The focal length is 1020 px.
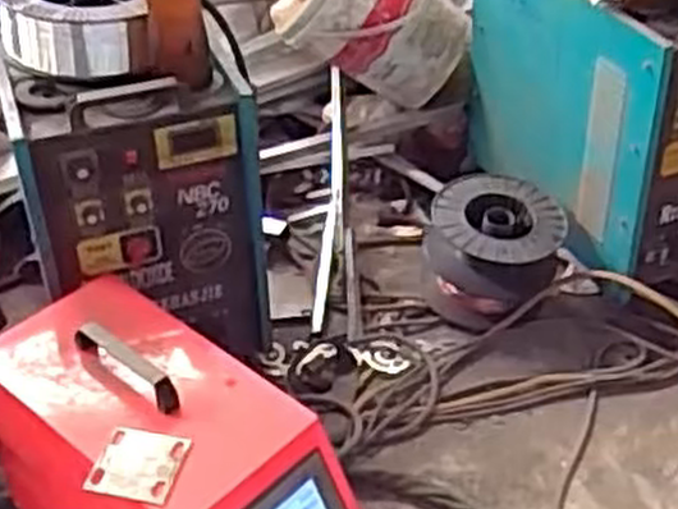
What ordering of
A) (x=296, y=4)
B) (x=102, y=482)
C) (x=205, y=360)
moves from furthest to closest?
1. (x=296, y=4)
2. (x=205, y=360)
3. (x=102, y=482)

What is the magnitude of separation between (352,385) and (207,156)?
1.808ft

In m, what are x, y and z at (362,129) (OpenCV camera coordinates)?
(0.056, -0.292, 2.377)

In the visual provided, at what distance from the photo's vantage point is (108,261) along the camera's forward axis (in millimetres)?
1642

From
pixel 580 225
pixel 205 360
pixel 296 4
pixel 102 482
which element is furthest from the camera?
pixel 296 4

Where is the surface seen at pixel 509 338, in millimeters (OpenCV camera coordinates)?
(338, 166, 2003)

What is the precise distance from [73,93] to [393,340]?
2.617 ft

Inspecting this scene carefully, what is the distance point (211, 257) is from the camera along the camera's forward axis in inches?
68.24

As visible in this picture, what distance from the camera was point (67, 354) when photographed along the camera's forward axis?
1.569 metres

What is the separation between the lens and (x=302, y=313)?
208.0 centimetres

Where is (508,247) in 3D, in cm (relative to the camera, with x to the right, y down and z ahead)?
(32.1, -1.3, 191.8)

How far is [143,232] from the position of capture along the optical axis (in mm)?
1631

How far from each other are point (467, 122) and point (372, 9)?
35.7 cm

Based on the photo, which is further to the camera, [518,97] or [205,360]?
[518,97]

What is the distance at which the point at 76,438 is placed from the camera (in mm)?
1352

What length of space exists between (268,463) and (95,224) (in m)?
0.497

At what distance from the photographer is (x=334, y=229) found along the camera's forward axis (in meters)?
2.181

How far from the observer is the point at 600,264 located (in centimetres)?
195.4

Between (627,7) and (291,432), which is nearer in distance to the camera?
(291,432)

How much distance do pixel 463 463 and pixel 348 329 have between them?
0.396m

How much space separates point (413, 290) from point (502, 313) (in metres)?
0.201

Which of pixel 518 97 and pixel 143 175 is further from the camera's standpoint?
pixel 518 97

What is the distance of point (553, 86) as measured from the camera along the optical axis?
6.467 feet
